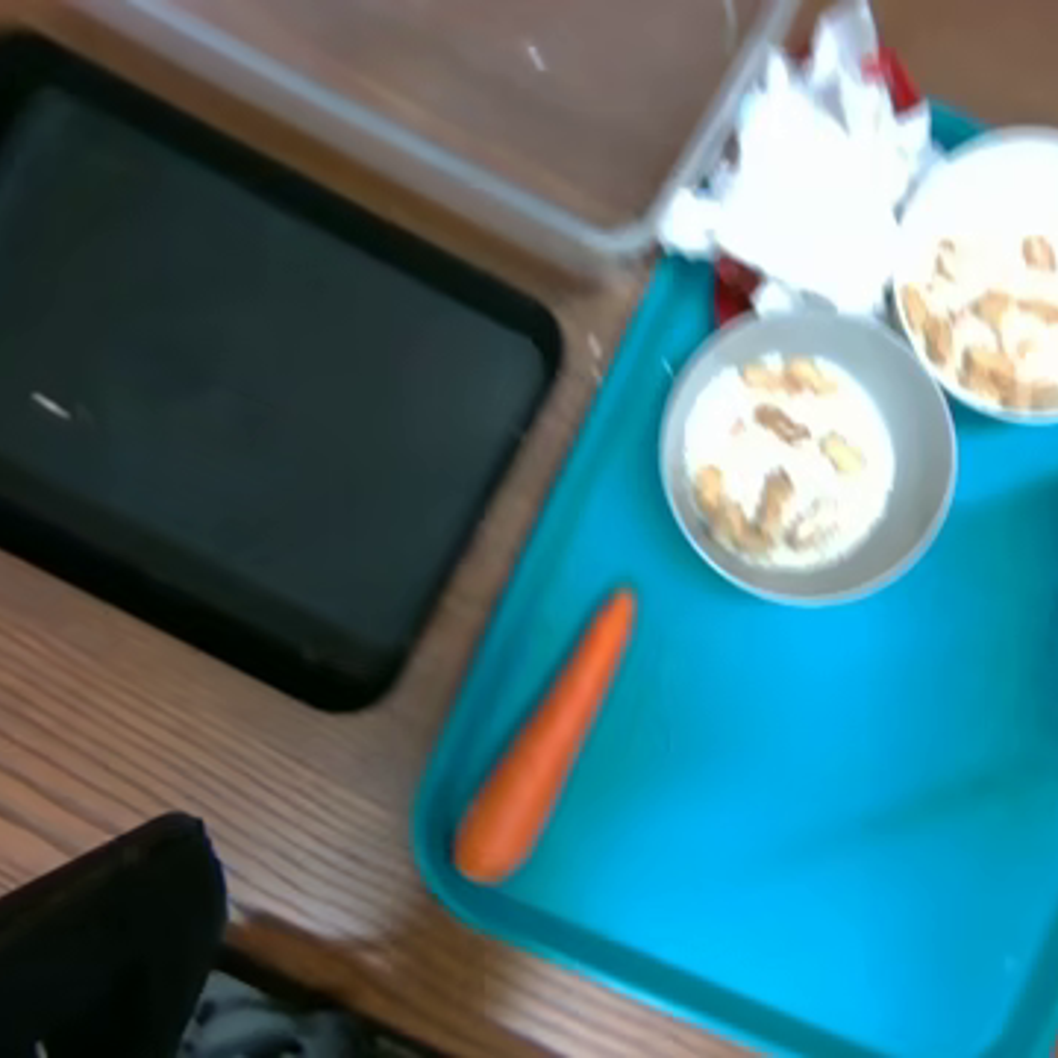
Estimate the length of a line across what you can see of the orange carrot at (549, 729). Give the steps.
Real size ~ 13.5 cm
Edge pixels: (474, 880), (620, 588)
Size in pixels = sqrt((620 - 474)**2 + (880 - 588)**2) = 326 px
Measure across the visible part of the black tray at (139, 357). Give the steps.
Real size ~ 20.0 cm
Edge pixels: (59, 574), (278, 164)
Size in pixels = sqrt((278 - 59)**2 + (574 - 164)**2) = 465 px
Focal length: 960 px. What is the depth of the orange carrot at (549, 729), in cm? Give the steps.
Distance = focal length * real size / size in pixels = 960 * 13.5 / 326 = 39.8 cm
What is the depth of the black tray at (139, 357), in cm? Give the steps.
Distance = focal length * real size / size in pixels = 960 * 20.0 / 465 = 41.3 cm
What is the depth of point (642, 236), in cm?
33.4
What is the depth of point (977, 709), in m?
0.44
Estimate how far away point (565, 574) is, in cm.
42.4
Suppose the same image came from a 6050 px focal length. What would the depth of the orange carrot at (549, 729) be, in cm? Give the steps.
Distance = focal length * real size / size in pixels = 6050 * 13.5 / 326 = 250.5 cm
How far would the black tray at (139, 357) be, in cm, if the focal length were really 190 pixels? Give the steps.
Distance = focal length * real size / size in pixels = 190 * 20.0 / 465 = 8.2 cm
